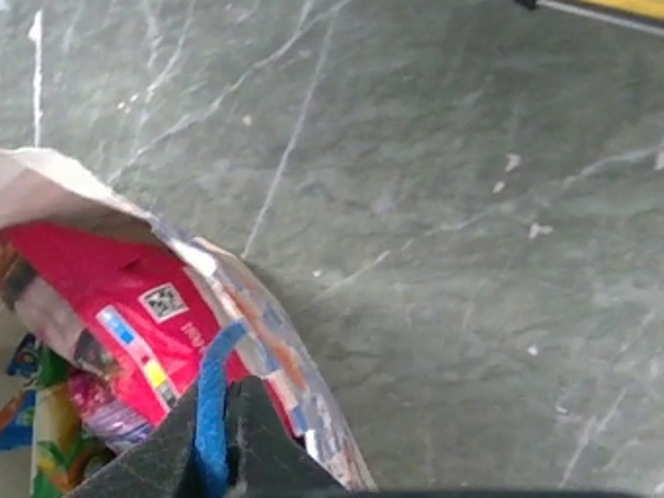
- From where this photo was taken, how far away is the spot at pixel [431, 234], in m? Leave out the unit.
= 0.459
- Distance from camera to the spot at pixel [293, 207]: does it exceed 0.7 meters?
= no
- How far into the scene is the spot at pixel [583, 428], counting from the camera, in m? Leave out the unit.
= 0.433
- depth of the spot at pixel [296, 216]
In m, please. Leave out the unit.
= 0.481
- The spot at pixel [661, 166] — depth, in m? Leave out the unit.
= 0.429
